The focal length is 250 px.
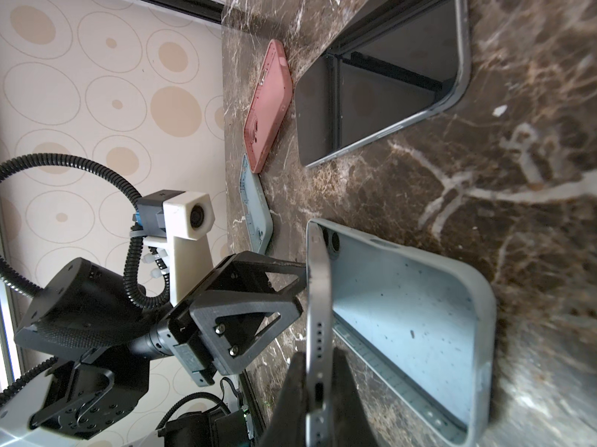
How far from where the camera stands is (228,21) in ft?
1.657

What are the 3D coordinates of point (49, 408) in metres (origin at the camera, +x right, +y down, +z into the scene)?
(-0.217, 0.152, 0.242)

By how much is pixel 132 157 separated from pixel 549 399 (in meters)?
0.721

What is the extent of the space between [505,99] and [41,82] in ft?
2.455

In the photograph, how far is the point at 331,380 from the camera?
0.244 feet

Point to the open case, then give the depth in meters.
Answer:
[408,309], 0.130 meters

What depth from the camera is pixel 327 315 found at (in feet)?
0.232

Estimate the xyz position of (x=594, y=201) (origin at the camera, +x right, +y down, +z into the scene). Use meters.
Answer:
(0.088, -0.006, 0.066)

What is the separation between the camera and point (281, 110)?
26.6 centimetres

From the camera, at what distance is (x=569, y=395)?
0.074 metres

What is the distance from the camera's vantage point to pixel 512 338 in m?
0.088

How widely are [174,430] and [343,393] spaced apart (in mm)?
486

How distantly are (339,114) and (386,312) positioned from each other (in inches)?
4.91

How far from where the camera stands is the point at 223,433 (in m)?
0.441

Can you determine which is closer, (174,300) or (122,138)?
(174,300)

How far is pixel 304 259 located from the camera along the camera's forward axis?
0.251 m

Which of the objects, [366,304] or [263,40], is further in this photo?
[263,40]

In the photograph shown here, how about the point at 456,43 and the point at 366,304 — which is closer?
the point at 456,43
